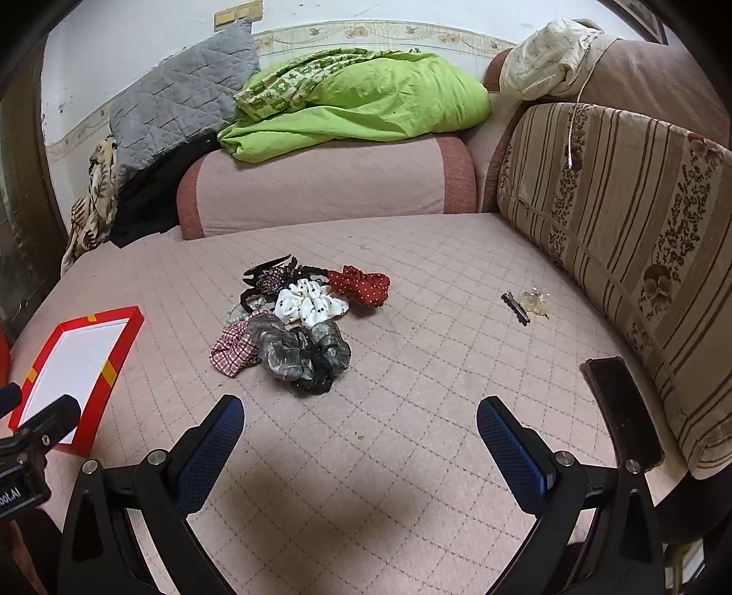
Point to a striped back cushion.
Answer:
[618, 238]

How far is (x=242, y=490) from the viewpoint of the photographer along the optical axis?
7.50 inches

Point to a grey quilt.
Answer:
(179, 96)

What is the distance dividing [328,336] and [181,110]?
0.833 m

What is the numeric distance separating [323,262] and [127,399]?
1.213 feet

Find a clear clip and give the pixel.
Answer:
(526, 305)

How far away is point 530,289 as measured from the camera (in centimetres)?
38.8

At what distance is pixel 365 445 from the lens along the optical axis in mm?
228

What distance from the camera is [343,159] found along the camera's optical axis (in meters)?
0.584

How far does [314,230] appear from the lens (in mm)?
572

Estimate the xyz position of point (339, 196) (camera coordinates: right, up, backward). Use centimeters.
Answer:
(-5.1, 27.9, -61.5)

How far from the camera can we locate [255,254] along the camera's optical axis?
50.1 cm

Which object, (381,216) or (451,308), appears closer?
(451,308)

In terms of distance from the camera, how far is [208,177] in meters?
0.578

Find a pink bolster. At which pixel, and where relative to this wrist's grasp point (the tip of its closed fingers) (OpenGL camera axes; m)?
(320, 188), offset (-0.095, 0.333, -0.473)

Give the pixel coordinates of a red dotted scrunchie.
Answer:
(362, 284)

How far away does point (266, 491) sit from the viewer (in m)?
0.192

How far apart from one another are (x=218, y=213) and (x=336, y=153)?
32.7cm

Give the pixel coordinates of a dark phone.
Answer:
(622, 408)

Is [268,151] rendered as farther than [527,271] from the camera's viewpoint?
Yes

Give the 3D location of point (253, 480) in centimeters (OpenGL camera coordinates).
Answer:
(-9.3, -14.1, -19.9)

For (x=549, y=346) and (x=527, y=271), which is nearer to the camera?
(x=549, y=346)

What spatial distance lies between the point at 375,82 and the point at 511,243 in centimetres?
47.9
